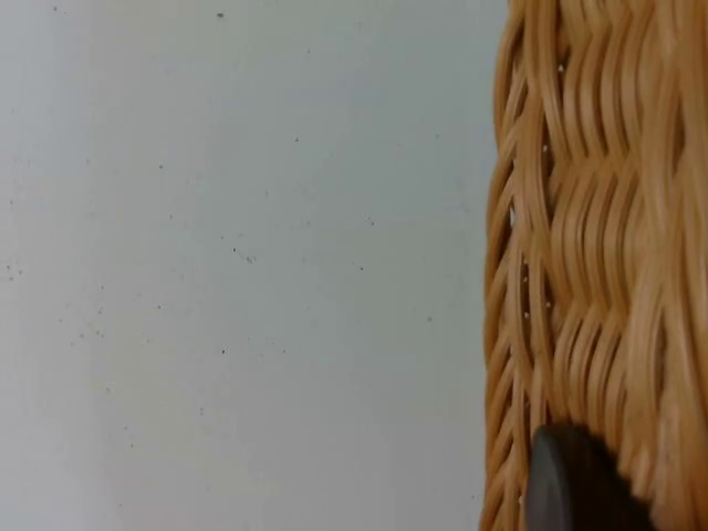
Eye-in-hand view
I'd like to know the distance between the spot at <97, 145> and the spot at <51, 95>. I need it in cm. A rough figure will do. 2 centimeters
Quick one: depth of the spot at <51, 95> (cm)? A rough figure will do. 21 centimeters
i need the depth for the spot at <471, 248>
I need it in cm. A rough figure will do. 25 centimeters
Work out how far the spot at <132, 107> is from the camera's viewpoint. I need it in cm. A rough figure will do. 22 centimeters
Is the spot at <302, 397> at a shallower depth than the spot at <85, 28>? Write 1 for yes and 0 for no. 0
